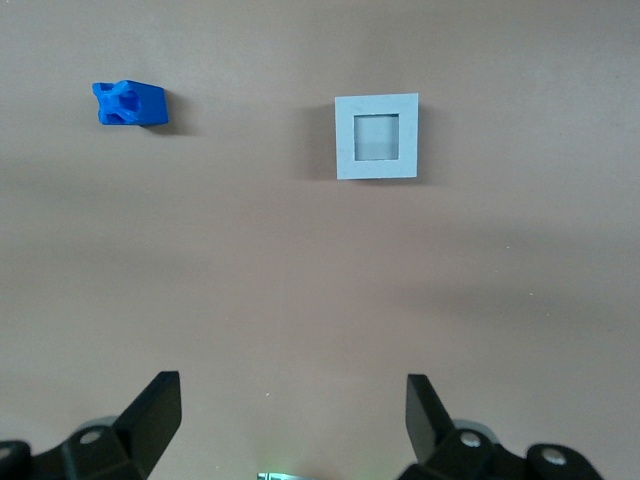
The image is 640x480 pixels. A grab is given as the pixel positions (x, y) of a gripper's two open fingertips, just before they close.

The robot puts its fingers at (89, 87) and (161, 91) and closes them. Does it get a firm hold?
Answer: Yes

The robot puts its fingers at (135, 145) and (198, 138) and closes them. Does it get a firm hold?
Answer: No

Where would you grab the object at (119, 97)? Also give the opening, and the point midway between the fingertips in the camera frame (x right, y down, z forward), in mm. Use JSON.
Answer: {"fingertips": [[118, 72], [132, 137]], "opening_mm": 75, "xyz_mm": [-238, -162, 457]}

